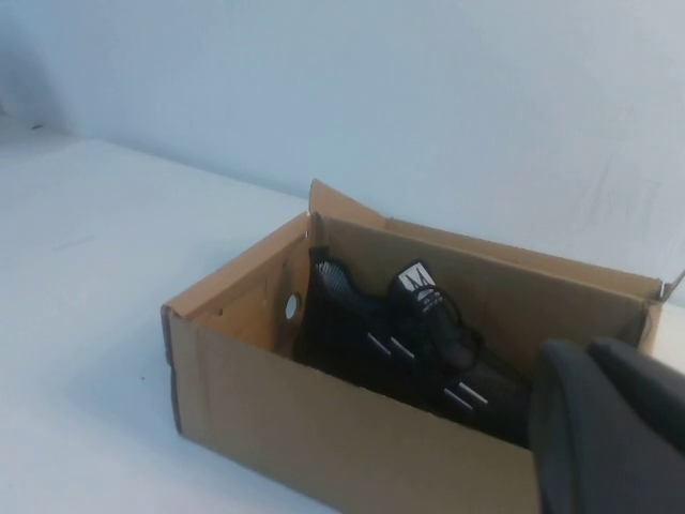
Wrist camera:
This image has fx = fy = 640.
> Compare the spot at (240, 229) with the spot at (133, 299): which one is closer to the camera? Return JSON.
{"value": "spot at (133, 299)"}
> how far the spot at (240, 229) from the shoe at (406, 348)
(in inches) Return JSON.
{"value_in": 15.6}
> Verify: the spot at (581, 42) has smaller depth from the camera than the shoe at (406, 348). Return JSON.
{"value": false}
> please estimate depth for the spot at (427, 347)
(in inches) Return JSON.
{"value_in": 20.9}
> How far away from the viewer does the spot at (390, 166) sit (inches)? Return JSON.
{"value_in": 34.4}
